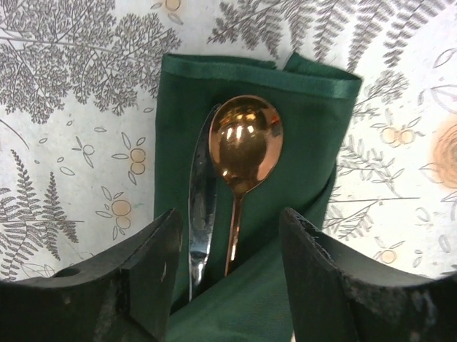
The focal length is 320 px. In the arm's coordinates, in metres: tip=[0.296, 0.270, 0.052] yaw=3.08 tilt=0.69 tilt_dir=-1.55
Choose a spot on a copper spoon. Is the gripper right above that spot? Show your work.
Copper spoon: at (247, 126)
Spot straight below the gripper: (235, 197)
Error right in the image: about 0.008 m
Error up in the image: about 0.041 m
Image right, in the arm's axes = (cos(yaw), sin(yaw)) = (cos(3.08), sin(3.08)) = (-0.998, 0.062)
Image up, in the arm's axes = (-sin(yaw), cos(yaw)) = (-0.062, -0.998)
Move = error right * image right + error up * image up = 0.008 * (-0.998, 0.062) + 0.041 * (-0.062, -0.998) = (-0.011, -0.040) m
Target = tip + move = (0.296, 0.270) + (-0.011, -0.040) = (0.285, 0.230) m
Distance to move = sqrt((-0.011)^2 + (-0.040)^2) = 0.041 m
Lined up (within 0.02 m)? 0.041 >= 0.02, so no
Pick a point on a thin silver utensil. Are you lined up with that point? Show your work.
Thin silver utensil: at (202, 191)
Spot straight below the gripper: (235, 197)
Error right in the image: about -0.019 m
Error up in the image: about 0.003 m
Image right, in the arm's axes = (cos(yaw), sin(yaw)) = (cos(3.08), sin(3.08)) = (-0.998, 0.062)
Image up, in the arm's axes = (-sin(yaw), cos(yaw)) = (-0.062, -0.998)
Move = error right * image right + error up * image up = -0.019 * (-0.998, 0.062) + 0.003 * (-0.062, -0.998) = (0.019, -0.004) m
Target = tip + move = (0.296, 0.270) + (0.019, -0.004) = (0.315, 0.266) m
Distance to move = sqrt(0.019^2 + (-0.004)^2) = 0.019 m
Lined up (within 0.02 m)? 0.019 < 0.02, so yes
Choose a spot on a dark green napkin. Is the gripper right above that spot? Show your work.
Dark green napkin: at (236, 316)
Spot straight below the gripper: (235, 197)
Error right in the image: about 0.001 m
Error up in the image: about -0.079 m
Image right, in the arm's axes = (cos(yaw), sin(yaw)) = (cos(3.08), sin(3.08)) = (-0.998, 0.062)
Image up, in the arm's axes = (-sin(yaw), cos(yaw)) = (-0.062, -0.998)
Move = error right * image right + error up * image up = 0.001 * (-0.998, 0.062) + (-0.079) * (-0.062, -0.998) = (0.004, 0.079) m
Target = tip + move = (0.296, 0.270) + (0.004, 0.079) = (0.300, 0.349) m
Distance to move = sqrt(0.004^2 + 0.079^2) = 0.079 m
Lined up (within 0.02 m)? 0.079 >= 0.02, so no
